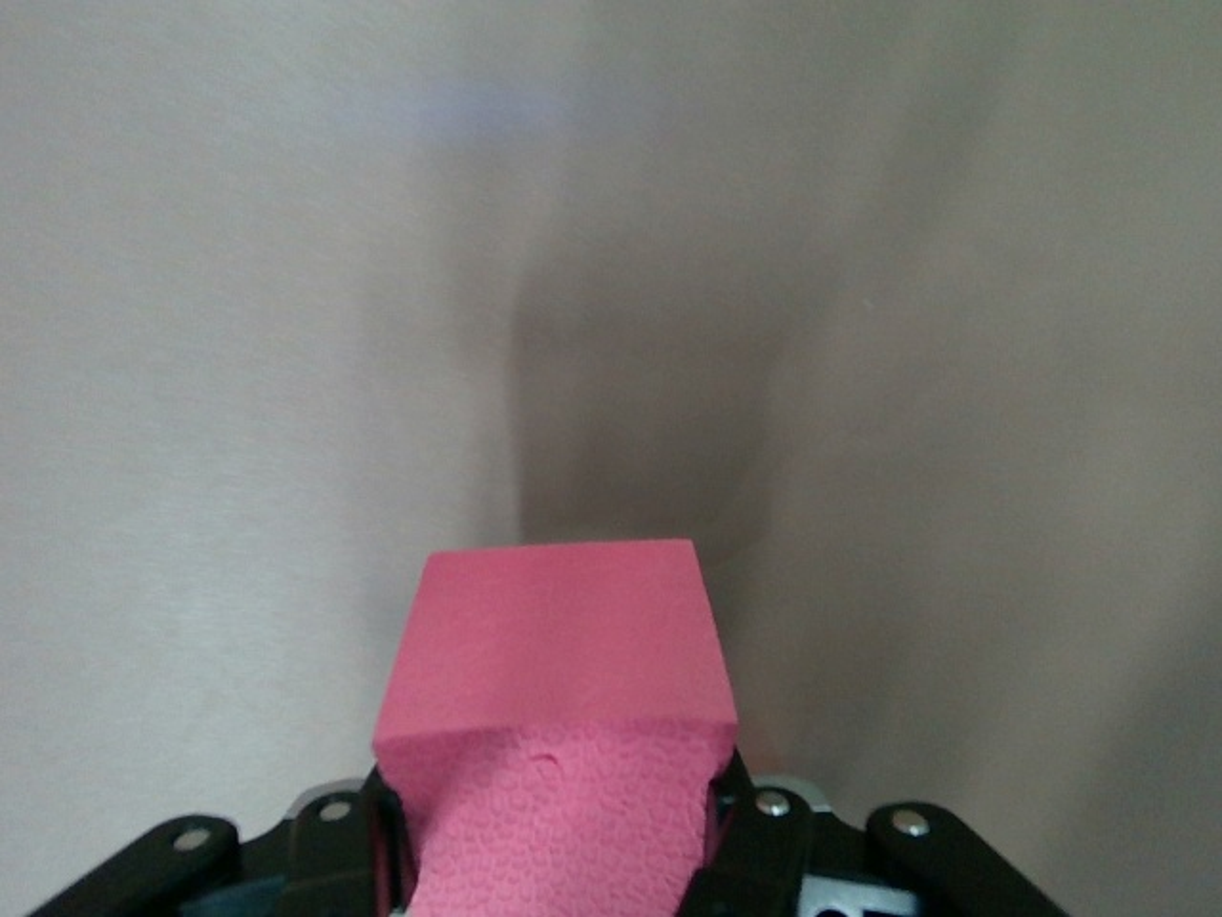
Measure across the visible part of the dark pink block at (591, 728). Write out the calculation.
Real size ~ 5.8 cm
Edges: (377, 728), (734, 728)
Size in pixels = 734 - 377 = 357 px
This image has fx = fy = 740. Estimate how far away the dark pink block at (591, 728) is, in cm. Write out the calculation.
Distance from the camera = focal length * real size / size in pixels = 740 * 5.8 / 357 = 12.0 cm
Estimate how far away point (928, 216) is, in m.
0.21
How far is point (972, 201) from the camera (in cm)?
21.5
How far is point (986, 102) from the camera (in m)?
0.20
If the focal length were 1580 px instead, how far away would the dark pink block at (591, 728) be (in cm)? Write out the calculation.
Distance from the camera = focal length * real size / size in pixels = 1580 * 5.8 / 357 = 25.7 cm
